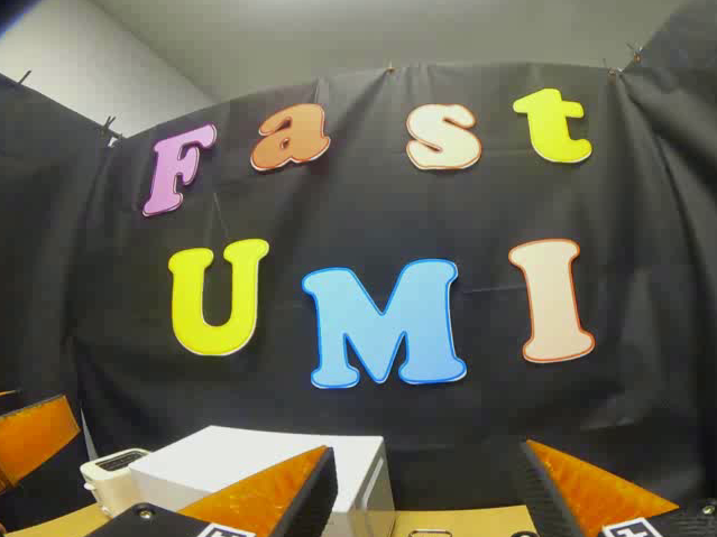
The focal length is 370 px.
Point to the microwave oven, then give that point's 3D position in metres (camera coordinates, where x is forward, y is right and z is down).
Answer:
(355, 498), at (0.395, -0.020, 0.350)

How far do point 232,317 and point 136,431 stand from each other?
52.6 centimetres

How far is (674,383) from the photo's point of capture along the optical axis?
0.549 m

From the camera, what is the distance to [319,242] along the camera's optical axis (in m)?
0.854

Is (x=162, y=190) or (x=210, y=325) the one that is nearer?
(x=210, y=325)

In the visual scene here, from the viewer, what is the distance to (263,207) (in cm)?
90.0

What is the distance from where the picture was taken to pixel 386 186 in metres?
0.851

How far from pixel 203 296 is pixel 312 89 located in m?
0.749

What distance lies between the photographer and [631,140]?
72.4cm

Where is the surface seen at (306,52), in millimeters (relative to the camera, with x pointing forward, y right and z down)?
(1955, -413, -1620)

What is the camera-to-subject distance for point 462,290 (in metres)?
0.764

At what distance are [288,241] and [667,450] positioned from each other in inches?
43.73

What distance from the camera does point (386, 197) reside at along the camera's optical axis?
0.844 meters

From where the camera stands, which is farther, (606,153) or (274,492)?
(606,153)

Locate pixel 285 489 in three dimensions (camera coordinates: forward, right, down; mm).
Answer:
(101, -29, 85)

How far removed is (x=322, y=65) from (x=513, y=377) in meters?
2.382

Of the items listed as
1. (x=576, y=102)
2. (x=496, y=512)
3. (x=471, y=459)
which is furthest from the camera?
(x=576, y=102)

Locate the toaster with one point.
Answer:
(110,477)

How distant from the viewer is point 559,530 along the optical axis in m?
0.065
